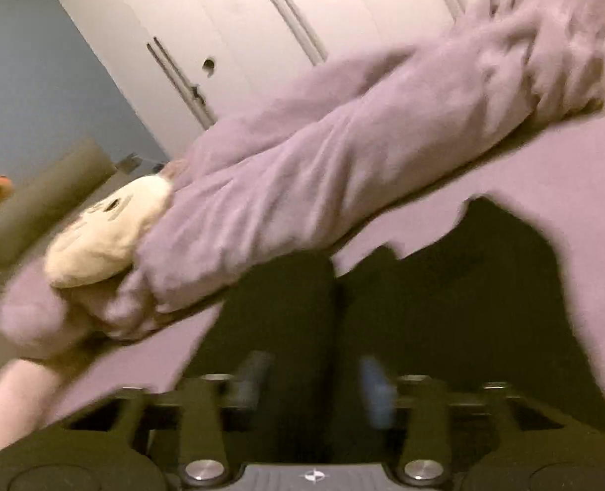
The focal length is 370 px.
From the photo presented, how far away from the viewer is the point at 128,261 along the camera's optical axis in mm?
612

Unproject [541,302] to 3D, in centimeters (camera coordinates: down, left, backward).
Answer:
(3.1, -14.2, -19.0)

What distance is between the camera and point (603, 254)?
22.3cm

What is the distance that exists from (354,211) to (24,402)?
739 mm

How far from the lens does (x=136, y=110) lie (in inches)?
91.93

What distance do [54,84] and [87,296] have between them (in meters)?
2.085

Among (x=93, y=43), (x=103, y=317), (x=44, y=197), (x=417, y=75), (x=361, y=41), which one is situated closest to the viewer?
(x=417, y=75)

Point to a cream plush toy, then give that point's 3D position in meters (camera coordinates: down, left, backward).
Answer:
(111, 231), at (-0.030, 0.342, -0.613)

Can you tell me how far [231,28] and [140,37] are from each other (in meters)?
0.662

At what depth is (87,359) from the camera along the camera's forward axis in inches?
29.29

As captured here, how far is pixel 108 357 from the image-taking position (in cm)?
67.5

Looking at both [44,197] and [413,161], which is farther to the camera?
[44,197]

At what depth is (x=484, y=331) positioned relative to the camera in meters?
0.197

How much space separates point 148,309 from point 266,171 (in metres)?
0.326

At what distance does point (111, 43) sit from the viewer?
2.057 meters

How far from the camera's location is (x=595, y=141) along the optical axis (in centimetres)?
32.3

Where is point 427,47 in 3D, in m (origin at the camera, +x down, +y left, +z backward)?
(-0.418, -0.253, -0.675)

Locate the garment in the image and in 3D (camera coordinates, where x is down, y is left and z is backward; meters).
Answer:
[458,296], at (0.032, -0.101, -0.229)

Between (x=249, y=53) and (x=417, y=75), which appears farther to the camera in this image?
(x=249, y=53)
